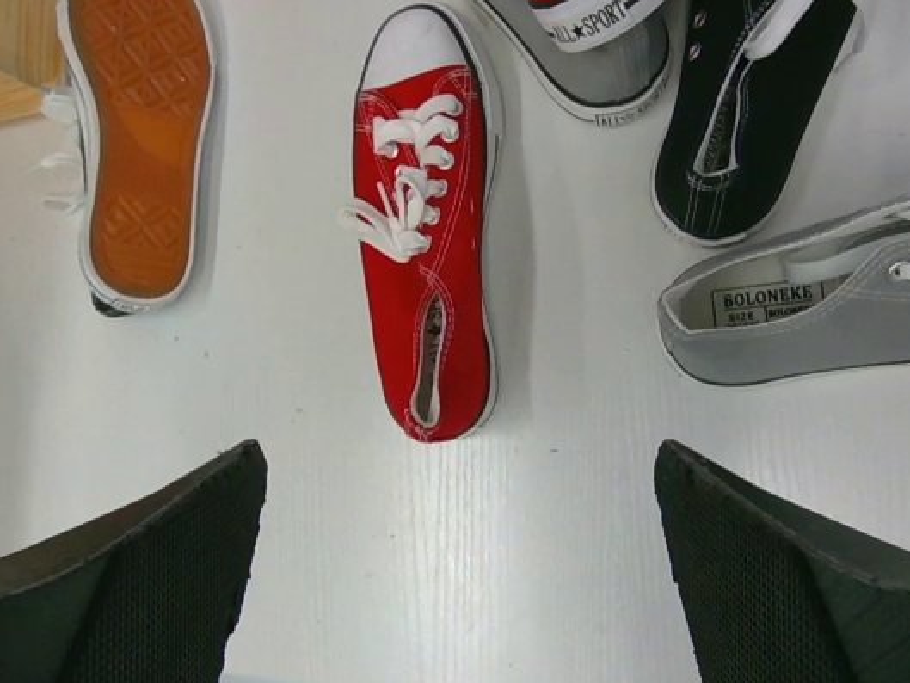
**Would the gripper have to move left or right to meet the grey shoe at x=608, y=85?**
right

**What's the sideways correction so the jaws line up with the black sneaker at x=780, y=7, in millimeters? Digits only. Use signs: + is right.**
134

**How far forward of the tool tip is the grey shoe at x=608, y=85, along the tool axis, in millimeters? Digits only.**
239

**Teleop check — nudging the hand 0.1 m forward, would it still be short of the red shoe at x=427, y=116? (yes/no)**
Yes.

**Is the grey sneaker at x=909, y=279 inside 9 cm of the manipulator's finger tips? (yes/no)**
No.

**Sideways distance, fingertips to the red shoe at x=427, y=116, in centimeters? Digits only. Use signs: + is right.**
-1.6

